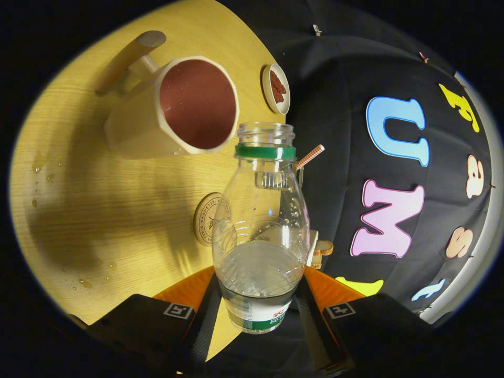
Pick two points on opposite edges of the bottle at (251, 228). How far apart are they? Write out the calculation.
Actual size ~ 5.9 cm
Endpoints: (212, 233), (309, 221)
Size in the image = sqrt((309 - 212)**2 + (233 - 221)**2) = 98 px
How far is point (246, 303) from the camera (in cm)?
9.6
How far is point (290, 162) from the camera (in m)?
0.092
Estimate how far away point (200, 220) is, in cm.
21.8
